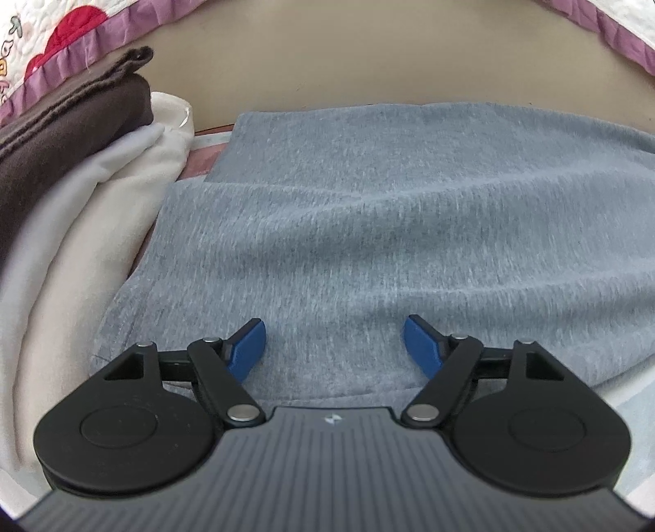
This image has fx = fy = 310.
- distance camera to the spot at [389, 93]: 33.0 centimetres
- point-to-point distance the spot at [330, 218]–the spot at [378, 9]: 26.8 centimetres
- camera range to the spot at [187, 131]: 30.7 centimetres
